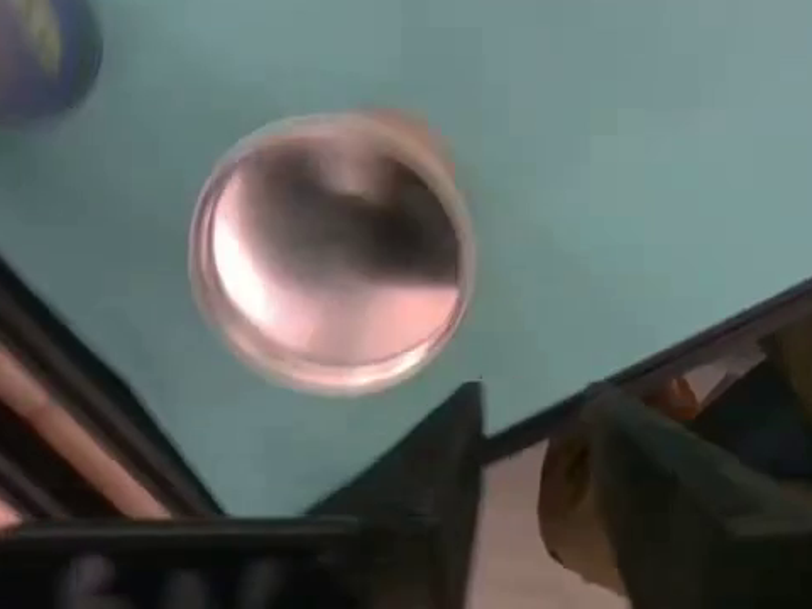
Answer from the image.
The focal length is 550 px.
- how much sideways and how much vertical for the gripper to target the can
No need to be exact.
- Left 5 centimetres and up 2 centimetres
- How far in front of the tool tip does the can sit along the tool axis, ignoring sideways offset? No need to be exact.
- 3 centimetres
